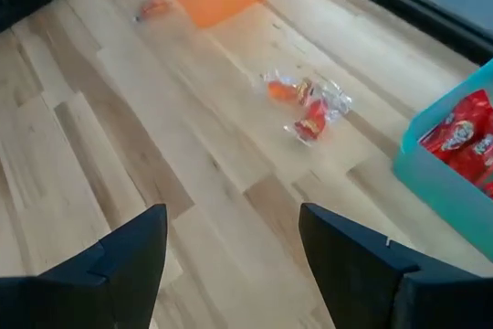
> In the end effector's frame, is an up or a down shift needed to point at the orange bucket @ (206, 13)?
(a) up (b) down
(a)
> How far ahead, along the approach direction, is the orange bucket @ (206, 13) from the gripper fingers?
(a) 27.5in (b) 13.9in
(b)
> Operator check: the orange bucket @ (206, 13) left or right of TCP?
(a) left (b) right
(a)
